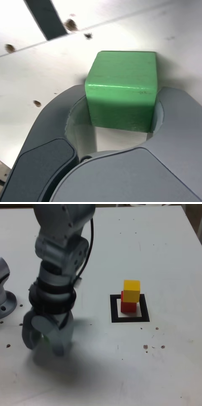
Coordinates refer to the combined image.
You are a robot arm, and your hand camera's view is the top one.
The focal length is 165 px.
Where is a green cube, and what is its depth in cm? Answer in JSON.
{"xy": [121, 84], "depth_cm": 9.1}
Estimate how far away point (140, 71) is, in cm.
9.6
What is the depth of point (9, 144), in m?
0.30
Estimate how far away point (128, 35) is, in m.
0.11
